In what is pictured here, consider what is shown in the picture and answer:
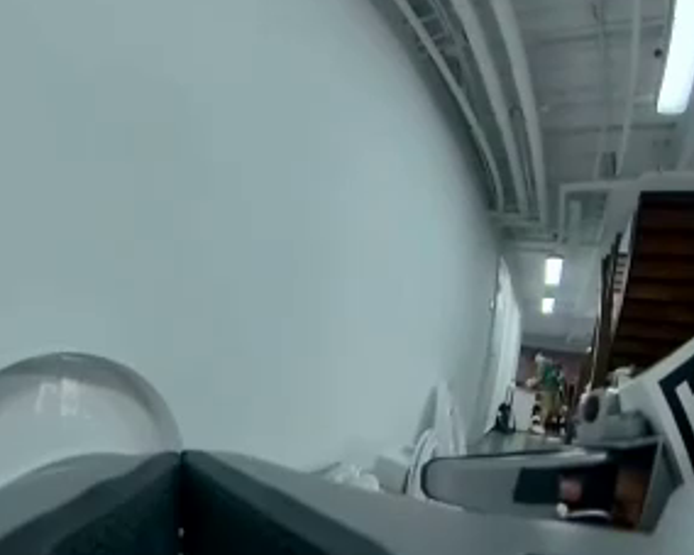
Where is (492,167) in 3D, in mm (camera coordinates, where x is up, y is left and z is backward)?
(773, -1089, -2849)

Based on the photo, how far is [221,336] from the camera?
2.425ft

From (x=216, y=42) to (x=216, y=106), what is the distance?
15.8cm

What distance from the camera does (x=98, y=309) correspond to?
0.492 meters

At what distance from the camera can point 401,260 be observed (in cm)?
161.2

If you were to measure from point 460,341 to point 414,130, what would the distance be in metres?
1.443

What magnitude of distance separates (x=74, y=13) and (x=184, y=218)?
426 mm

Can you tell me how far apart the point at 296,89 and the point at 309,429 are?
0.956 m

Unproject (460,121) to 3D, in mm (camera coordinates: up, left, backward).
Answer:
(1029, -818, -2600)

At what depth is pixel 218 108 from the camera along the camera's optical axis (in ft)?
2.346

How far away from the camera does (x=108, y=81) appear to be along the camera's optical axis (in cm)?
48.9

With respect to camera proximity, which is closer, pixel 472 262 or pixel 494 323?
pixel 472 262

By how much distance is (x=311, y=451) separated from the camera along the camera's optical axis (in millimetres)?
1090

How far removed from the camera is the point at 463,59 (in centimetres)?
193.7

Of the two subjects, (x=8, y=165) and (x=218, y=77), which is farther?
(x=218, y=77)

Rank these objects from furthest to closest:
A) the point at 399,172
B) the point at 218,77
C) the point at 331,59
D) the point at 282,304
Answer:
the point at 399,172, the point at 331,59, the point at 282,304, the point at 218,77

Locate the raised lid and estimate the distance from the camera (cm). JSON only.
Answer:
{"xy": [32, 404], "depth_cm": 25.8}

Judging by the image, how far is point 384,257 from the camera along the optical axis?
4.782 ft
